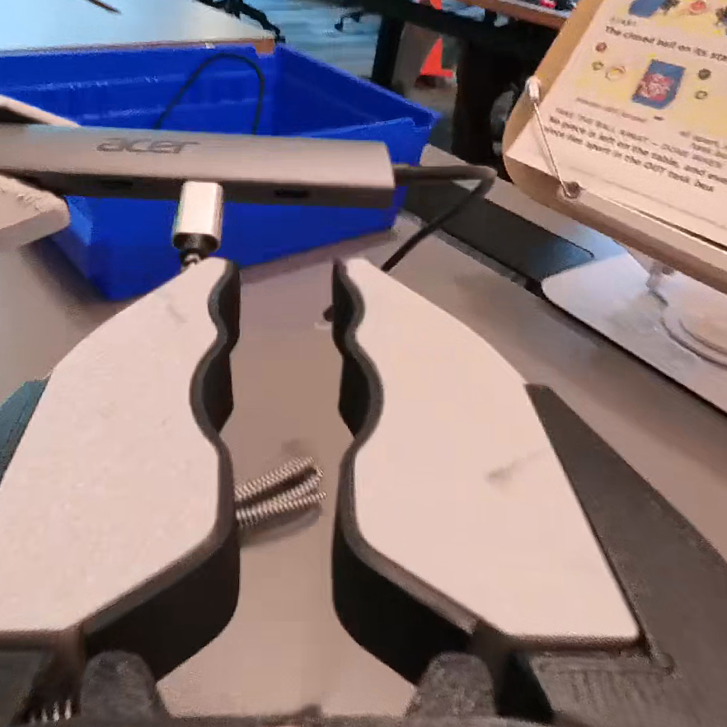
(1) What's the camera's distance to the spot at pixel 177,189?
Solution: Roughly 148 millimetres from the viewpoint.
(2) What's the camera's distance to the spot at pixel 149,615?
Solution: Roughly 67 millimetres from the viewpoint.
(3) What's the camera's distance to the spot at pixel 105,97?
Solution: Roughly 515 millimetres from the viewpoint.
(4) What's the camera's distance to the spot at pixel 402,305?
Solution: Roughly 113 millimetres from the viewpoint.
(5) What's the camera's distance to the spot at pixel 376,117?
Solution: Roughly 555 millimetres from the viewpoint.
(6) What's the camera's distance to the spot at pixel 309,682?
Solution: Roughly 258 millimetres from the viewpoint.
